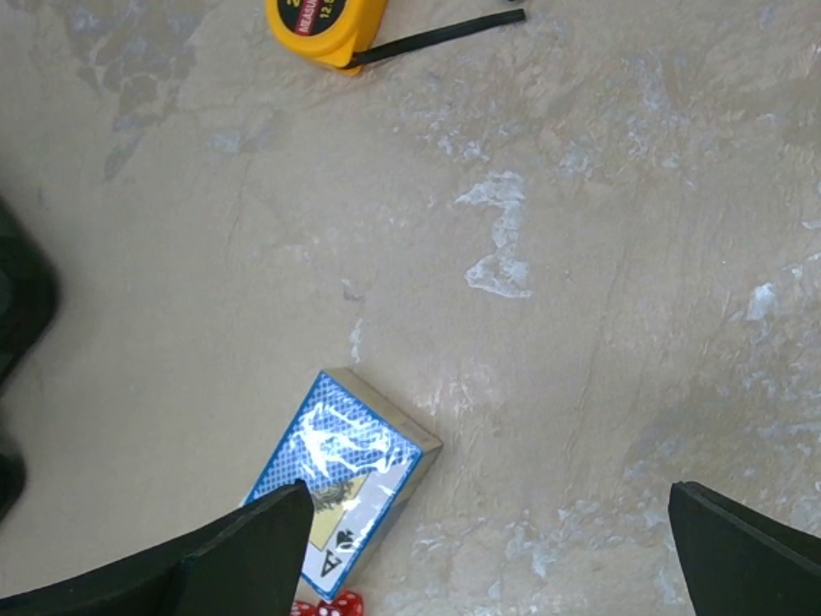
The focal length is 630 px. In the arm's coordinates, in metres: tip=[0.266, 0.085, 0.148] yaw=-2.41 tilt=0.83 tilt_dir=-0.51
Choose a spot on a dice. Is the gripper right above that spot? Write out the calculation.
Dice: at (341, 612)
Where the gripper would land: (598, 429)
Offset right in the picture ≈ -0.123 m
Offset up in the picture ≈ -0.091 m
Picture right, in the arm's axes = (cos(yaw), sin(yaw)) = (cos(-2.41), sin(-2.41)) = (-0.744, -0.668)
Picture up, in the arm's axes = (-sin(yaw), cos(yaw)) = (0.668, -0.744)
Move = offset right × picture right + offset up × picture up = -0.123 × (-0.744, -0.668) + (-0.091) × (0.668, -0.744) = (0.031, 0.150) m
New position = tip + move = (0.266, 0.085) + (0.031, 0.150) = (0.297, 0.235) m
Distance to move = √(0.031² + 0.150²) = 0.153 m
Lined up (within 0.02 m)? 0.153 ≥ 0.02, so no
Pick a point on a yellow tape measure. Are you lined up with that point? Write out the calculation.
Yellow tape measure: at (324, 15)
Where the gripper would land: (598, 429)
Offset right in the picture ≈ -0.121 m
Offset up in the picture ≈ 0.195 m
Picture right, in the arm's axes = (cos(yaw), sin(yaw)) = (cos(-2.41), sin(-2.41)) = (-0.744, -0.668)
Picture up, in the arm's axes = (-sin(yaw), cos(yaw)) = (0.668, -0.744)
Move = offset right × picture right + offset up × picture up = -0.121 × (-0.744, -0.668) + 0.195 × (0.668, -0.744) = (0.220, -0.064) m
New position = tip + move = (0.266, 0.085) + (0.220, -0.064) = (0.486, 0.021) m
Distance to move = √(0.220² + (-0.064)²) = 0.229 m
Lined up (within 0.02 m)? 0.229 ≥ 0.02, so no
